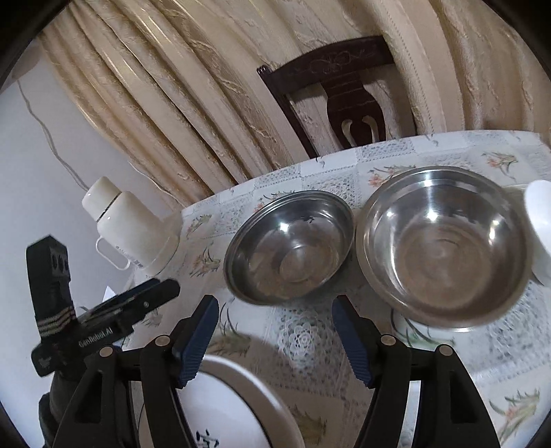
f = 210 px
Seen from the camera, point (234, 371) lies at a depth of 157 mm.
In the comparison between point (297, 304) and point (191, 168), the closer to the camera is point (297, 304).
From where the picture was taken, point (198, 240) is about 418 mm away.
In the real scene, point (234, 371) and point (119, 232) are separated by 373 mm, point to point.
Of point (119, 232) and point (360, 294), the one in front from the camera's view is point (360, 294).
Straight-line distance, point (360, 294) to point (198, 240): 338 mm.
